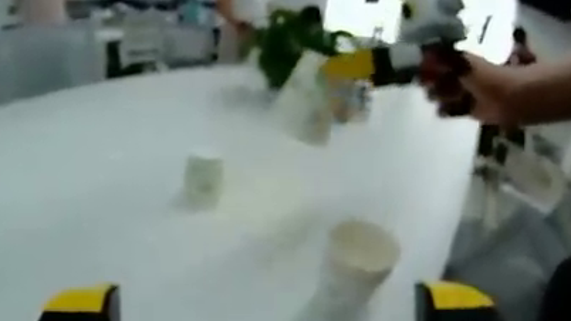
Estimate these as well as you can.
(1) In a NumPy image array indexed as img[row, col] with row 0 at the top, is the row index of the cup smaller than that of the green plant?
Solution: No
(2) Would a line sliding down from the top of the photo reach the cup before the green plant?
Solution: No
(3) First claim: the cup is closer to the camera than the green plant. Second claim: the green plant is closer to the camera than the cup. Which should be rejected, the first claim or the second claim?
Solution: The second claim
